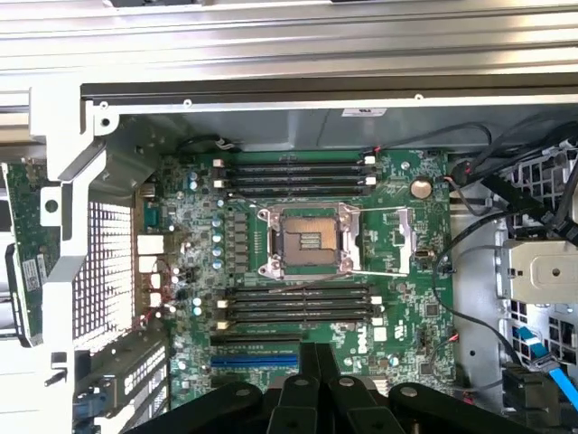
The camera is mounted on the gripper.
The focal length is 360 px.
Question: Range to the surface at (x=161, y=271) in millimeters?
Answer: Around 354 millimeters.

Question: Range to the surface at (x=297, y=54) in millimeters?
Answer: Around 379 millimeters.

Question: Range to the surface at (x=219, y=60) in millimeters?
Answer: Around 380 millimeters.

